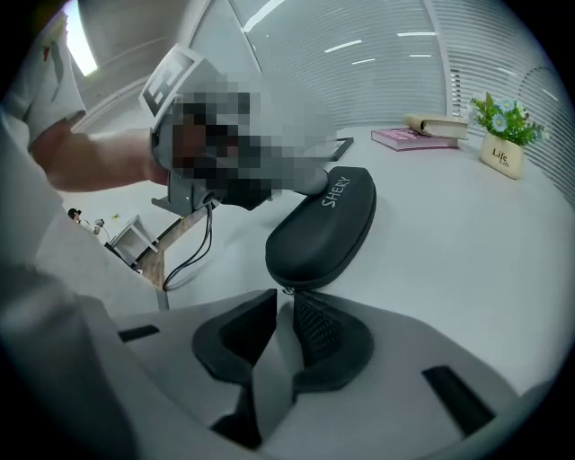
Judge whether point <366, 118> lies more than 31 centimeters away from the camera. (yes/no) yes
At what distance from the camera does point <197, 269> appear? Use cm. 17.9 centimeters
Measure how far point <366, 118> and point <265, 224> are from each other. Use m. 0.832 meters
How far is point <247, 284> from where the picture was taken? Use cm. 13.6 centimeters
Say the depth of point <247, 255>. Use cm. 16.7 centimeters
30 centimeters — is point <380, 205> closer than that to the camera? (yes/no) yes
